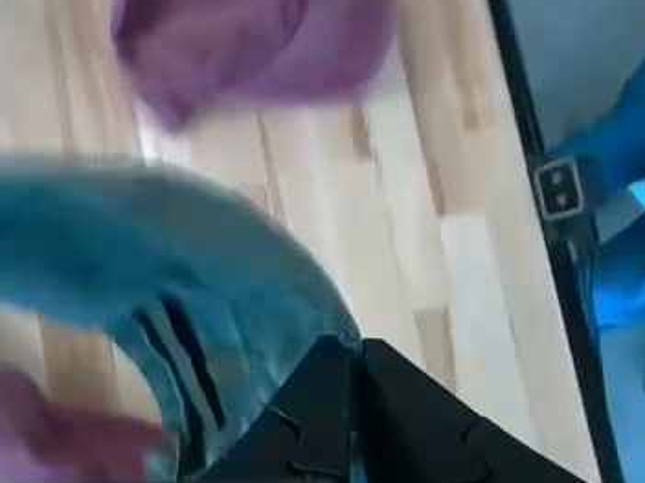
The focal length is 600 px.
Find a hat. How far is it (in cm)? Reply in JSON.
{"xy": [254, 13], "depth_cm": 43.0}
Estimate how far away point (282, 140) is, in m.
0.470
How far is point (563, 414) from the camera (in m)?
0.496
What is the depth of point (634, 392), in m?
1.487
